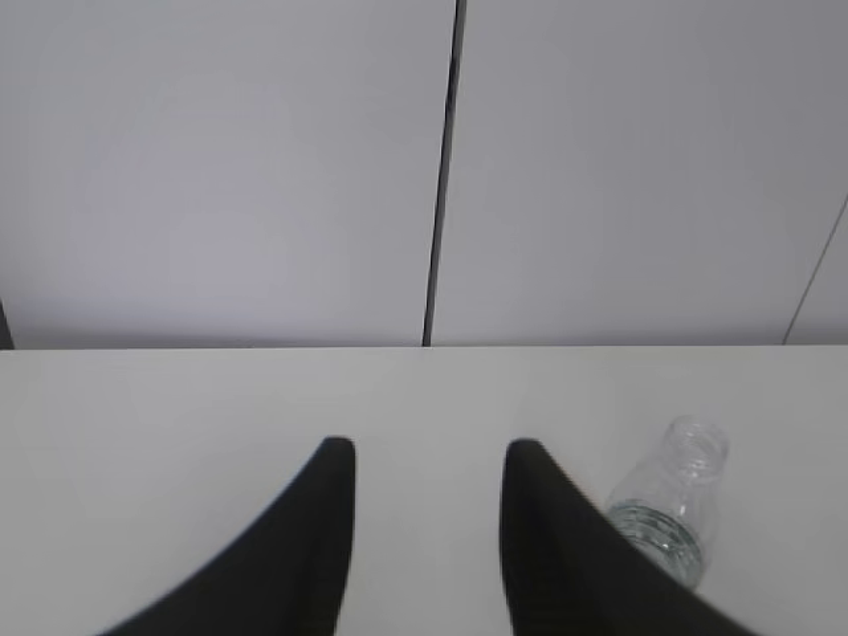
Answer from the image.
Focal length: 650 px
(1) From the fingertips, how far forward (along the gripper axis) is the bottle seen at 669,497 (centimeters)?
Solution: 17.5 cm.
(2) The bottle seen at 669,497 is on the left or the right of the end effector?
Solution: Right.
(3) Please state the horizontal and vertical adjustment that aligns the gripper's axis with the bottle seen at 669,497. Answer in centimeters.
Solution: 12.2 cm right and 14.3 cm down.
